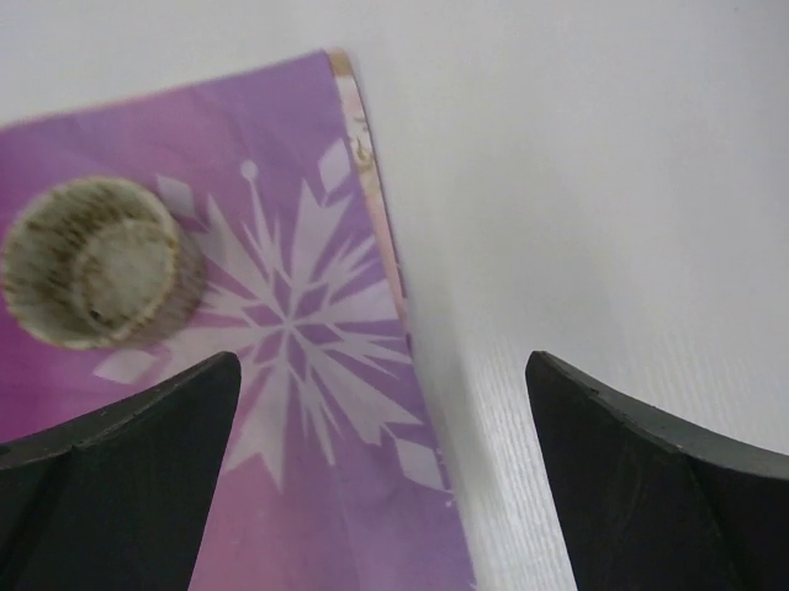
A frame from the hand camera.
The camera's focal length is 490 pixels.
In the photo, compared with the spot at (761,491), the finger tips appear higher.
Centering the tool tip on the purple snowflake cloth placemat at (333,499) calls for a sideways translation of 1 inch left.
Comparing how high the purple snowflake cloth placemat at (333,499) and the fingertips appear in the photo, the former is lower.
